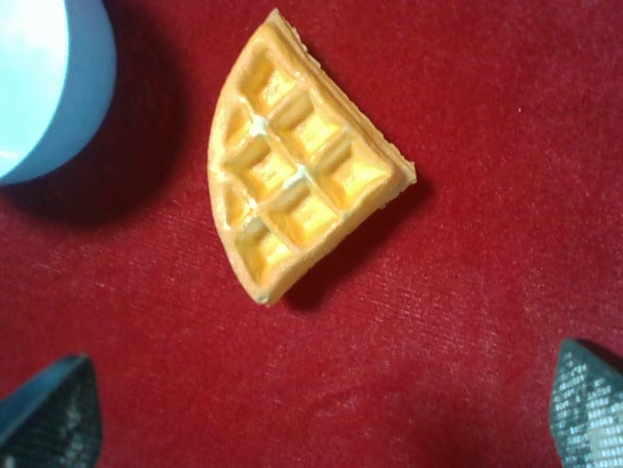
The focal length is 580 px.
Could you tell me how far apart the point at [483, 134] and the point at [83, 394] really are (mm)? 189 mm
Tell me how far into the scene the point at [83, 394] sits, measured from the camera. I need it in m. 0.11 m
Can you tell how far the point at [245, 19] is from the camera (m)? 0.25 m
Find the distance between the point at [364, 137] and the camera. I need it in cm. 22 cm
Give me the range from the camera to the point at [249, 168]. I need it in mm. 232 mm
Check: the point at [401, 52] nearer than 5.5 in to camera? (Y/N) N
